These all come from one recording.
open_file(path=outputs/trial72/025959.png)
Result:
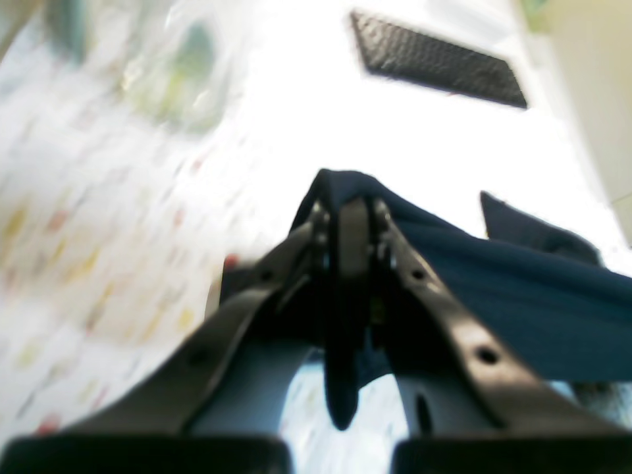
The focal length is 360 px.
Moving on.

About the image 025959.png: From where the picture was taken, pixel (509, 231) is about 49.0 centimetres away.
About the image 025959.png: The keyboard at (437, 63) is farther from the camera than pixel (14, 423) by 37.8 centimetres.
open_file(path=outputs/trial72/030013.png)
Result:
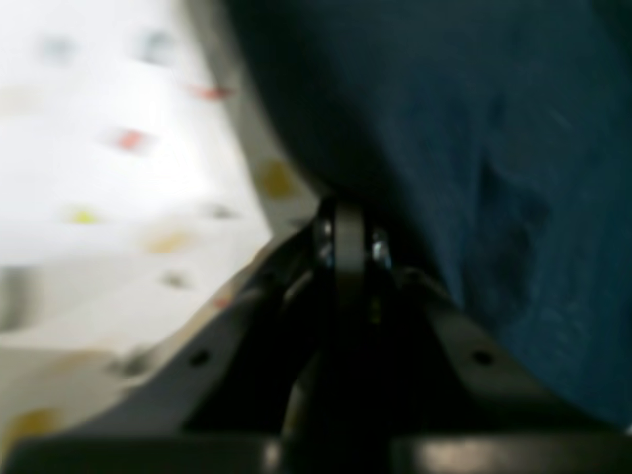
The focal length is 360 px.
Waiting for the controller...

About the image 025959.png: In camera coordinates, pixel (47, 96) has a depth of 34.1 centimetres.
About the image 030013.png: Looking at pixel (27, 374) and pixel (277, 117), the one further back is pixel (277, 117).
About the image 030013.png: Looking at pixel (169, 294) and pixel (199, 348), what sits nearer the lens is pixel (199, 348).
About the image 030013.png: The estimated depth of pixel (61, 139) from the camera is 9.1 centimetres.
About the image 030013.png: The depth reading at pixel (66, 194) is 9.0 centimetres.
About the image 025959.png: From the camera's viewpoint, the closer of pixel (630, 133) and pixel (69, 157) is pixel (69, 157).
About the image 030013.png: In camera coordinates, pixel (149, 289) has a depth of 9.6 centimetres.
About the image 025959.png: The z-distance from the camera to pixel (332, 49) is 53.5 centimetres.
